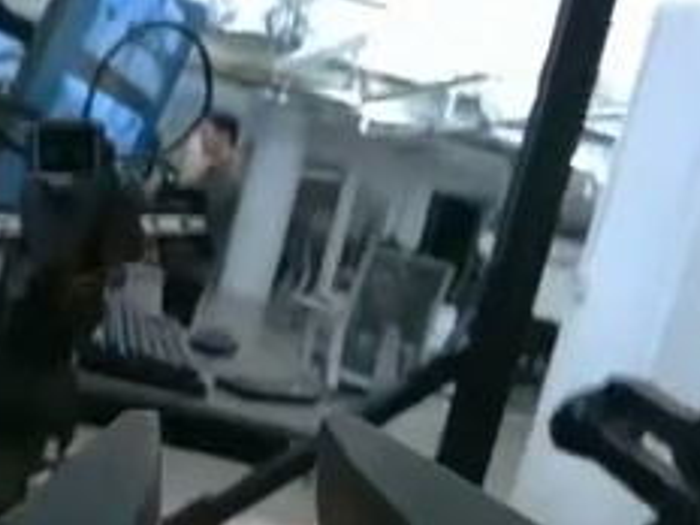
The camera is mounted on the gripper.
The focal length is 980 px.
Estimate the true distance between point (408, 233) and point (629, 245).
Around 1.58 metres.
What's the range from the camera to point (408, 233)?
Around 5.44 metres.
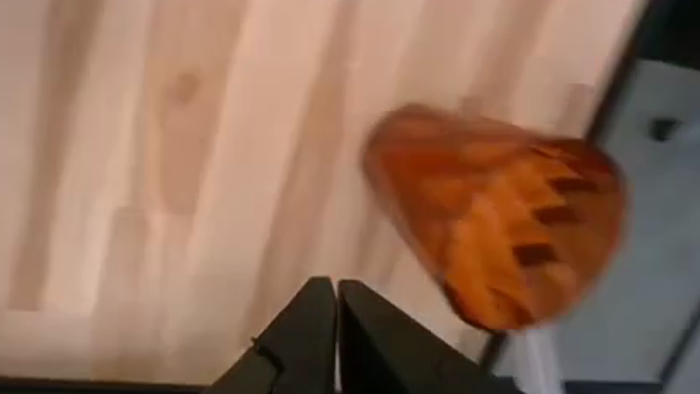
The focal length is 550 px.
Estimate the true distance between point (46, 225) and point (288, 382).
Around 0.25 metres.
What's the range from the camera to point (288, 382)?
Around 0.06 metres.
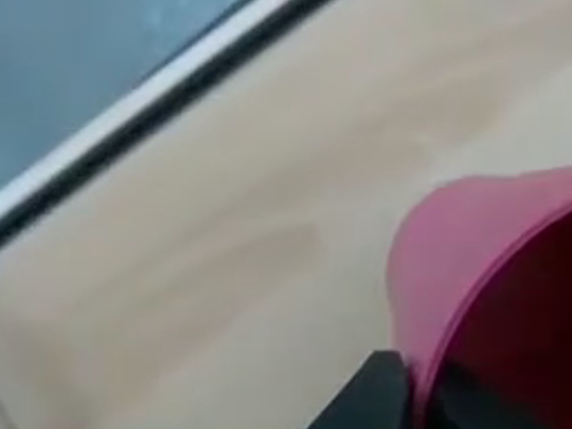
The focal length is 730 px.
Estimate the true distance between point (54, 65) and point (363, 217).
Around 1.26 metres.
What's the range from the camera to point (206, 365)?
Around 0.28 metres.
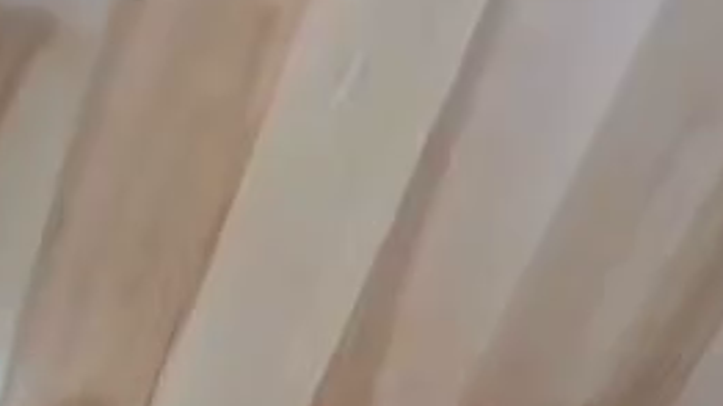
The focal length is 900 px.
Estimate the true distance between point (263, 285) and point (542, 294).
Around 0.09 metres.
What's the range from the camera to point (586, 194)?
Around 0.28 metres.
